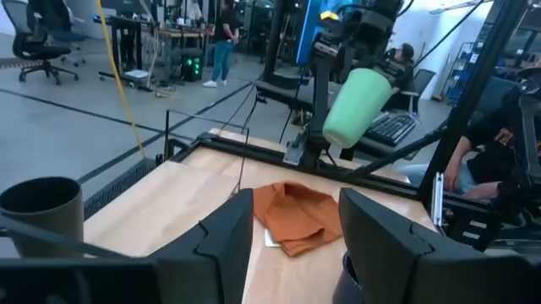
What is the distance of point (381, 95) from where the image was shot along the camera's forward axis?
0.45m

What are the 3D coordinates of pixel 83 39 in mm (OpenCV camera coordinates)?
(-2965, -1809, 4248)

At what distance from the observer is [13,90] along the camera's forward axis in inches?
125.27

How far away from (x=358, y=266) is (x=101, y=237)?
472 mm

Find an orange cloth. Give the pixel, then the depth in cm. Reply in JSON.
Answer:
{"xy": [295, 214], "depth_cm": 64.4}

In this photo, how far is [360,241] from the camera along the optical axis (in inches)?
3.40

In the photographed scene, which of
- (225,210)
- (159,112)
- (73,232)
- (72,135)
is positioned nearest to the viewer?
(225,210)

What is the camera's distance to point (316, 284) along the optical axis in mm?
488

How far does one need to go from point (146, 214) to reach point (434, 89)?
19.493 ft

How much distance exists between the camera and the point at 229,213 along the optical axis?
0.268ft

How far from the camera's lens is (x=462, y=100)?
0.69m

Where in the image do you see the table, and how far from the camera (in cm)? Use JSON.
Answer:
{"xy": [182, 198], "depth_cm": 56.4}

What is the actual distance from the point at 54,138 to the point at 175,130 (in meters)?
1.10

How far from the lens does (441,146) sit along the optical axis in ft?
2.49

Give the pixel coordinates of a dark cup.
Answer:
(42, 205)

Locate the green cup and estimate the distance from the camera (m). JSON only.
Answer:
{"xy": [355, 105], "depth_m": 0.441}

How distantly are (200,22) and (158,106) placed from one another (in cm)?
193.9

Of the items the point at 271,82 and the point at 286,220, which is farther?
the point at 271,82

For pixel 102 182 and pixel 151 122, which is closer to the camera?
pixel 102 182

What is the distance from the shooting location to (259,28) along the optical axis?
17.271ft

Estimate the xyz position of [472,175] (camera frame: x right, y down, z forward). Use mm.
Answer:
(1180, 122, 1603)
